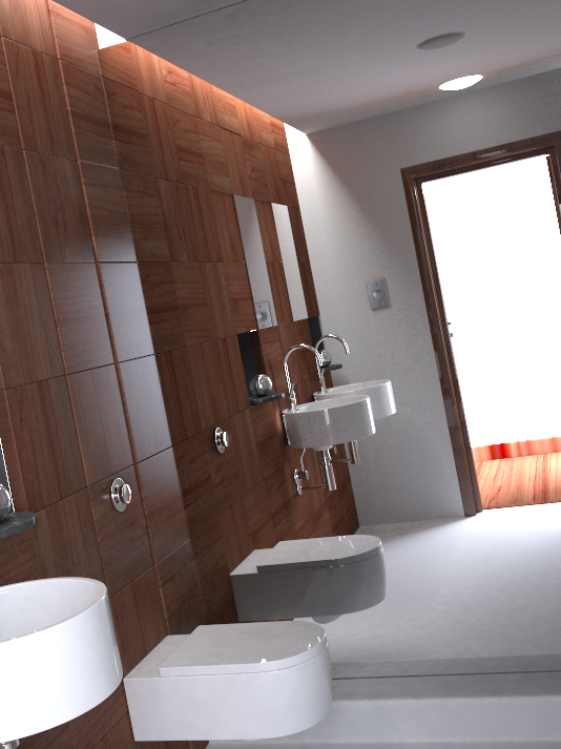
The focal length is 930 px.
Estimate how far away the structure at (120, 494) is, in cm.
273.6
